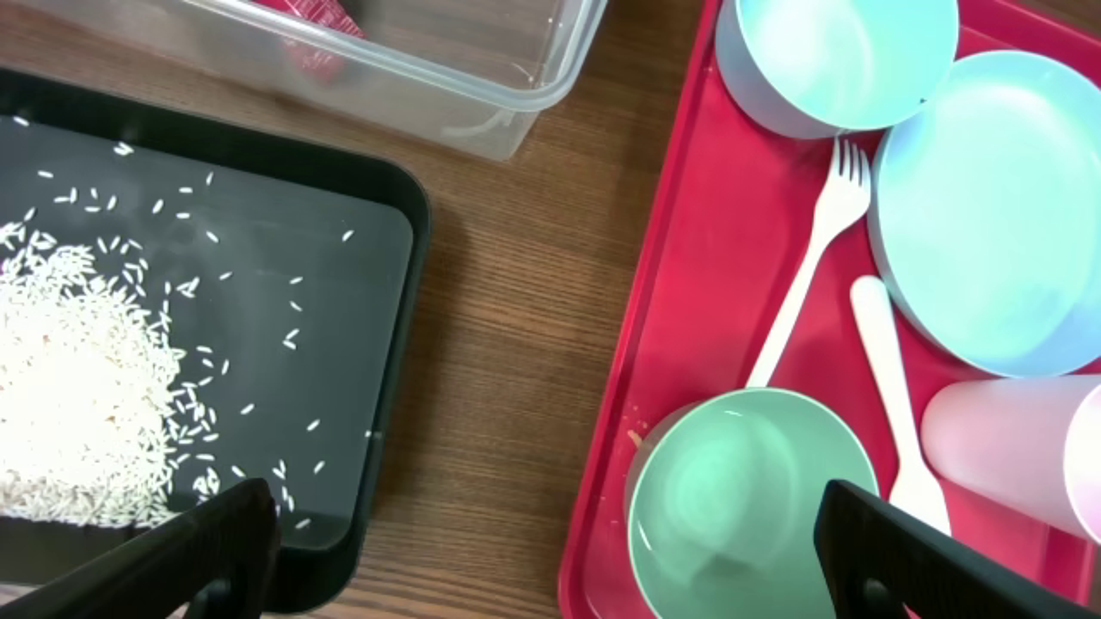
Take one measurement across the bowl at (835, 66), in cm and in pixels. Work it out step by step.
Real size ≈ 10.8 cm
Edge pixels: (719, 69), (947, 69)
Size in the image = 947 − 719 = 228 px
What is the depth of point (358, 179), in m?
0.248
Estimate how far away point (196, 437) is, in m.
0.248
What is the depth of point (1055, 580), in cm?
31.8
